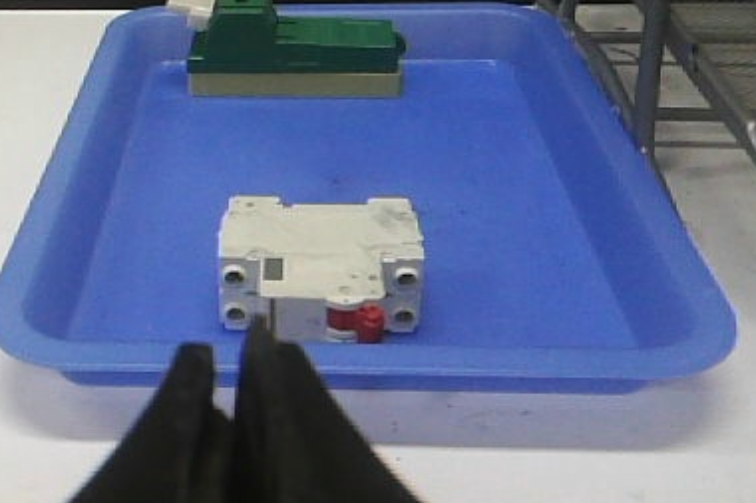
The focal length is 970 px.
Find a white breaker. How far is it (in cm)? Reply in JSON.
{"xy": [331, 273], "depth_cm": 35.0}
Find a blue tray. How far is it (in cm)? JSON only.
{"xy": [569, 283], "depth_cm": 39.7}
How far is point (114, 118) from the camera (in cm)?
50.3
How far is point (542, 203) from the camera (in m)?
0.447
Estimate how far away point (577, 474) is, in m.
0.316
